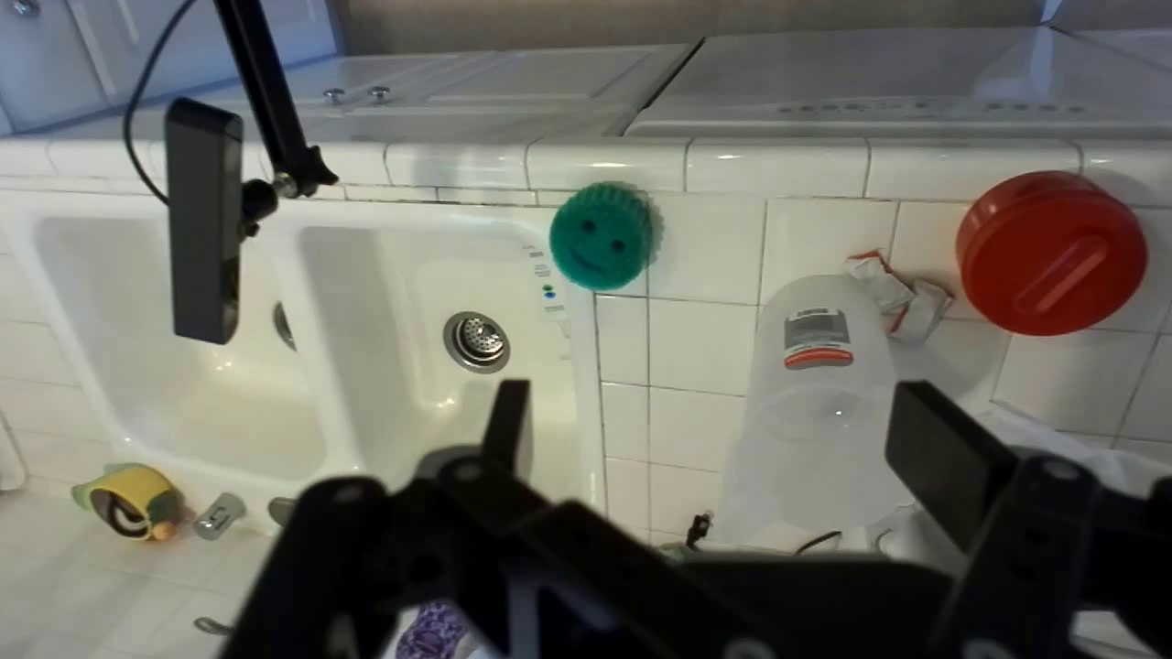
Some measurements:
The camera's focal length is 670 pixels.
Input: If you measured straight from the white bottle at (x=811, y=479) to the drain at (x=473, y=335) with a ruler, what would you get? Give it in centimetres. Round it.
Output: 64 cm
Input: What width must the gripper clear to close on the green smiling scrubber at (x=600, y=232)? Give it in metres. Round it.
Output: 0.10 m
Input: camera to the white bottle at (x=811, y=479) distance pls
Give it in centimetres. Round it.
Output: 55 cm
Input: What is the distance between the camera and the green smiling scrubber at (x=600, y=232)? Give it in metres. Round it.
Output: 0.63 m
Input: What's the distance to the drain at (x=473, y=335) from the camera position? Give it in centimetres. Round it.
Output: 106 cm
